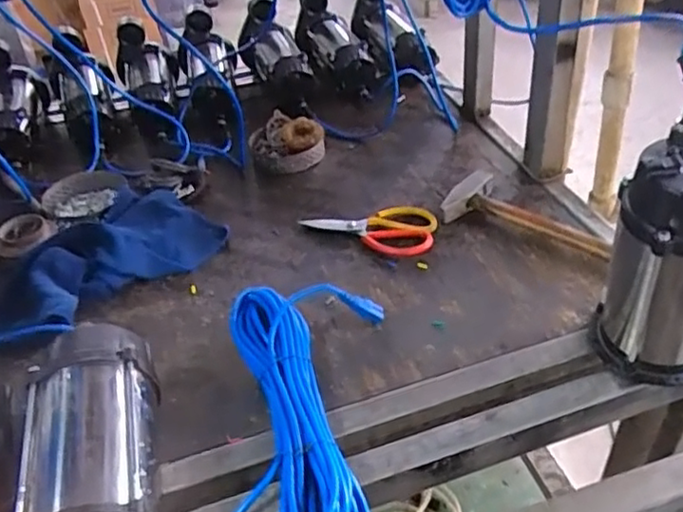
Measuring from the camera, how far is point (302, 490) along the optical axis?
0.616m

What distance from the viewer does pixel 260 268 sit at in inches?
37.36

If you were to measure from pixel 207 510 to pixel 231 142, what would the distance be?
0.754m

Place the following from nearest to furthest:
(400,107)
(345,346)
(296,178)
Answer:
(345,346) < (296,178) < (400,107)

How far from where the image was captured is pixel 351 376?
76.1cm

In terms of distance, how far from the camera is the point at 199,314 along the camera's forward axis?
2.868 feet

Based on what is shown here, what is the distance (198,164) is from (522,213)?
1.903ft

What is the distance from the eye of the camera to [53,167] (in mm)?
1243

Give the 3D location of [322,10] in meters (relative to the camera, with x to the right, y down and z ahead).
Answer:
(-0.038, -0.496, 1.321)

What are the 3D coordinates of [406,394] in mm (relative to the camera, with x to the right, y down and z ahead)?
(74, 159, 739)

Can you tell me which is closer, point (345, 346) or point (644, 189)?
point (644, 189)

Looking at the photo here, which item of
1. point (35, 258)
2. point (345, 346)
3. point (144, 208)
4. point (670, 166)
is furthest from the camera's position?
point (144, 208)

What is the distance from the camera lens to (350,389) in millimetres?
750

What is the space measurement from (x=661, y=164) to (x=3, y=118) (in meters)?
1.063

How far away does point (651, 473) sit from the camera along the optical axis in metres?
0.635

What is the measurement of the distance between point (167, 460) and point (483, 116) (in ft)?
2.663

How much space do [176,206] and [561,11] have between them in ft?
2.077

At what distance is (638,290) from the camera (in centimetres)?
67.6

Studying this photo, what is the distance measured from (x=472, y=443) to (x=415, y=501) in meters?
0.835

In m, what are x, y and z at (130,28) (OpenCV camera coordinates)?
(-0.401, -0.433, 1.257)

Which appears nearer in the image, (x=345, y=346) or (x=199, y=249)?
(x=345, y=346)

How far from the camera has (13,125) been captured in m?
1.155
